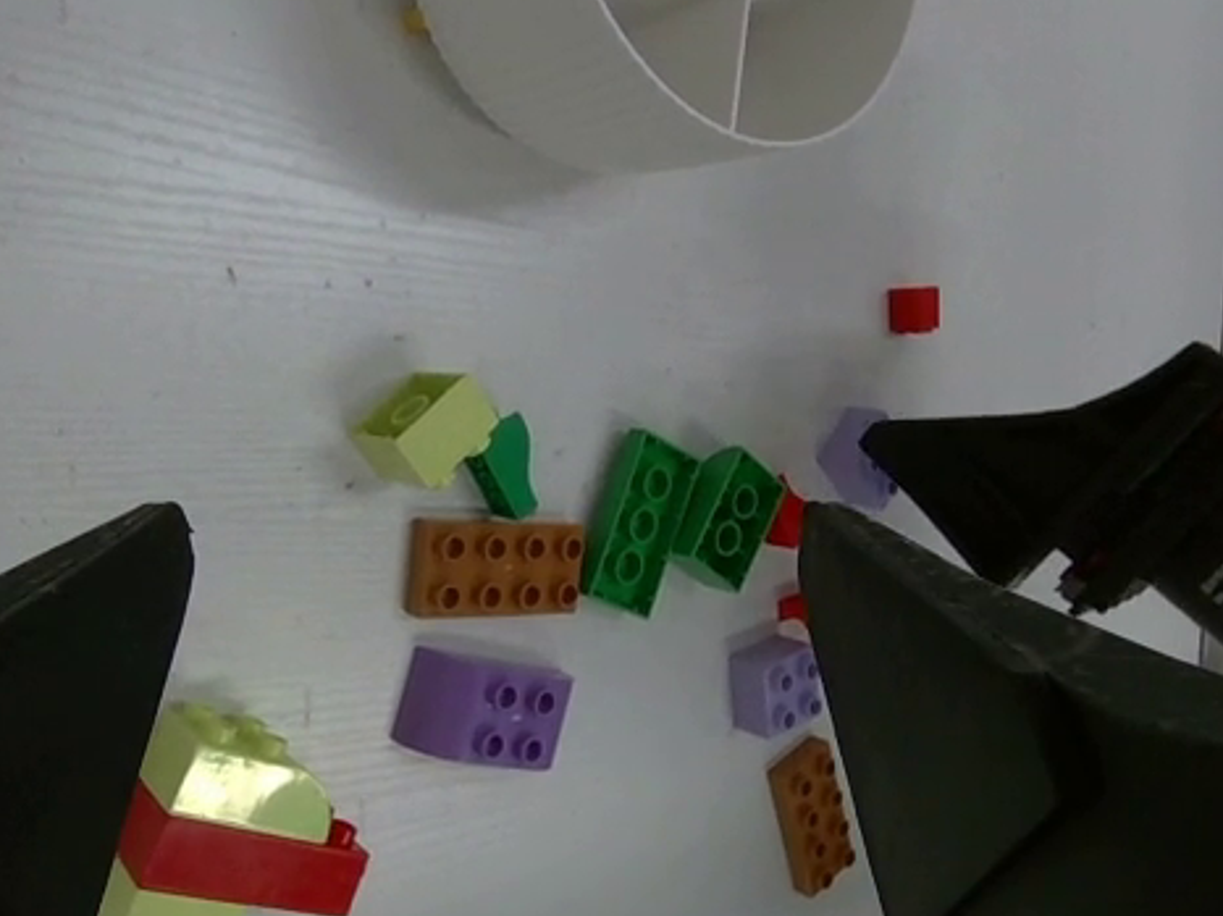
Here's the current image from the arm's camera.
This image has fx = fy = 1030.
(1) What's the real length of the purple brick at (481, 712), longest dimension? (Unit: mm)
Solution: 56
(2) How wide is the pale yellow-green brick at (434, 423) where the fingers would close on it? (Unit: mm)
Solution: 41
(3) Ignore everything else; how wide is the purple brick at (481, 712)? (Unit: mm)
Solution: 33
